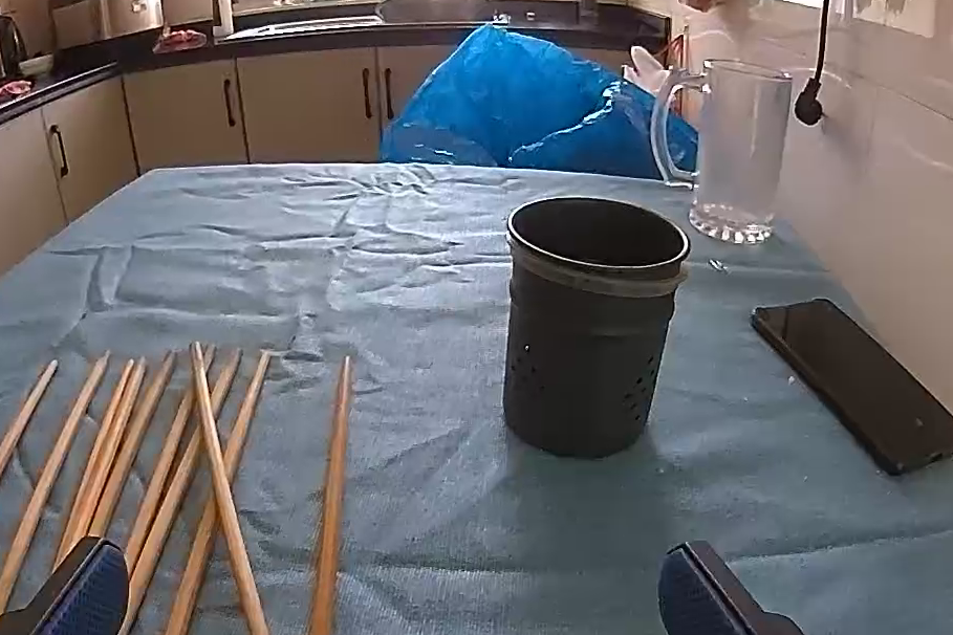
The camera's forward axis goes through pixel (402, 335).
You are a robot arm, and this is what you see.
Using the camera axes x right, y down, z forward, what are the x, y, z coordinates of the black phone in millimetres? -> (278, 15, 311)
